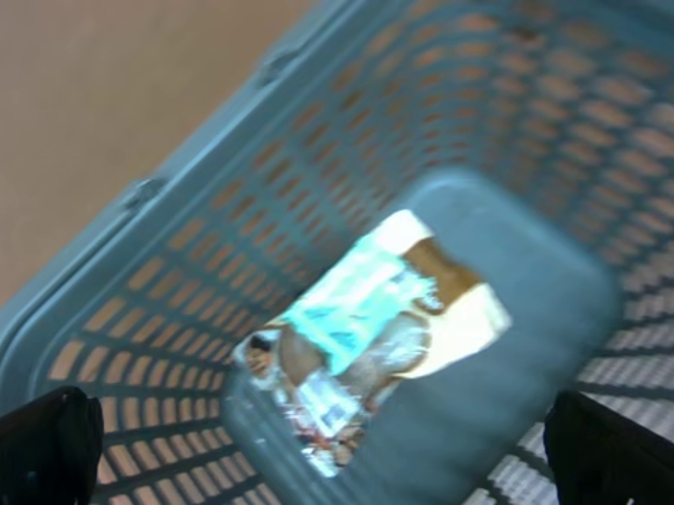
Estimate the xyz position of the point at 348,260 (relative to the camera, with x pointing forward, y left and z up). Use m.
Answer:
(0.426, -0.010, -0.007)

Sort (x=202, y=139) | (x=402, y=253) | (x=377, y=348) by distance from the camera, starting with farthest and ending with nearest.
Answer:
(x=402, y=253) → (x=377, y=348) → (x=202, y=139)

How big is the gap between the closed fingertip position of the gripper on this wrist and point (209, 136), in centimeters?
18.9

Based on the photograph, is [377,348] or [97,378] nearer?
[97,378]

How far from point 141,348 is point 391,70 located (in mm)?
261

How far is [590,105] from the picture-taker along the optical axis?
29.9cm

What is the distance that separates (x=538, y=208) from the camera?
0.429 metres

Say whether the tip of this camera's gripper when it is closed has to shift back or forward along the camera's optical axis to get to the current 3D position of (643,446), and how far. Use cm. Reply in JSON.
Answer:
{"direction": "back", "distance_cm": 2.4}

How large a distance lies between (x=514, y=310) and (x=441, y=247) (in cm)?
8.7

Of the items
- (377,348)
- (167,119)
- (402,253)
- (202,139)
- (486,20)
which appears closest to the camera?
(202,139)

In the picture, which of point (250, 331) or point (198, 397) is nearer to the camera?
point (198, 397)

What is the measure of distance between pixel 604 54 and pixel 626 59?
12 mm

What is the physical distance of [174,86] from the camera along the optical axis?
1.116ft

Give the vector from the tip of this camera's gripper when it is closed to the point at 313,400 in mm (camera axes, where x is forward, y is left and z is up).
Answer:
(301, 14, -95)

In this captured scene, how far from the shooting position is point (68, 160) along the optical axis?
320 millimetres

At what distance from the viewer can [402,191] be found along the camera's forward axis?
0.455 metres

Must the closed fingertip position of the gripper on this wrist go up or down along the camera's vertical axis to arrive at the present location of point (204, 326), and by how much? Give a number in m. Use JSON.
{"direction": "down", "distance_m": 0.027}

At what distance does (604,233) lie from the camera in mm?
383

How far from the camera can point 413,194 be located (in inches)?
18.30

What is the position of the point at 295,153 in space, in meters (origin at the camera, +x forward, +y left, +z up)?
(0.300, 0.028, 0.065)

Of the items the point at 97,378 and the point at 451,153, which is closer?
the point at 97,378

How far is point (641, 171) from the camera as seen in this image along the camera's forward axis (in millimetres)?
309

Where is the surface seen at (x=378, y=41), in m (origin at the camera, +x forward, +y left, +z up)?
(0.280, -0.025, 0.129)

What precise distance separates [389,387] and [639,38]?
30.7 centimetres

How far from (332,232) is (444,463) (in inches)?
8.84

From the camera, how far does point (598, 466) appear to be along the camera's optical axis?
0.078 metres

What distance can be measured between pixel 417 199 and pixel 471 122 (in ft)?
0.316
